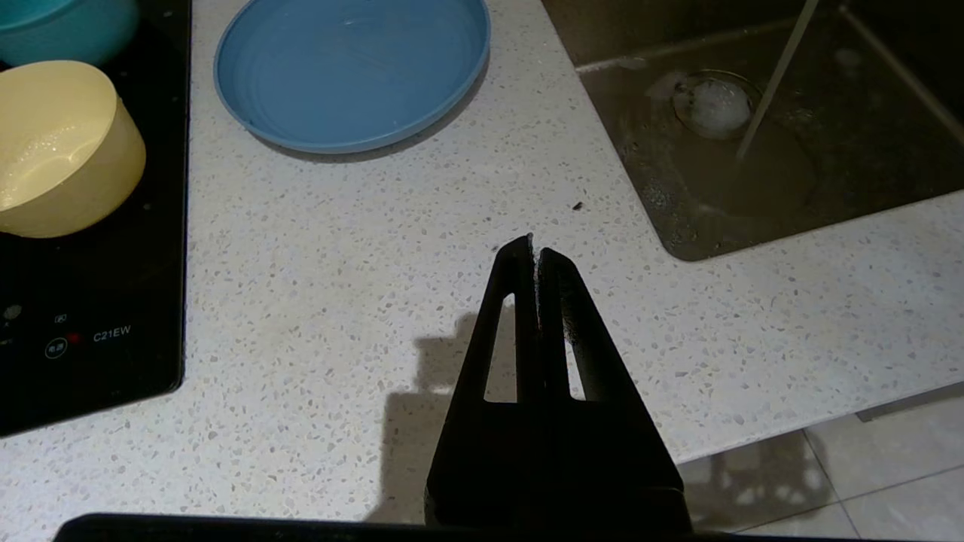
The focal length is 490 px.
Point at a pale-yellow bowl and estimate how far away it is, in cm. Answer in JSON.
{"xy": [65, 147], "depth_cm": 34.0}
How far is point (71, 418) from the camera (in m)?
0.270
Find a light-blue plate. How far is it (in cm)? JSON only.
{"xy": [351, 68], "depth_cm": 37.1}
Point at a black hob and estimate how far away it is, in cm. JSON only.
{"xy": [90, 330], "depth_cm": 28.4}
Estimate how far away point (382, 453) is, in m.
0.254
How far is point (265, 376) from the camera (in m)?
0.277
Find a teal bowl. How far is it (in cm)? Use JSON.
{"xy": [68, 26], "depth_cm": 33.8}
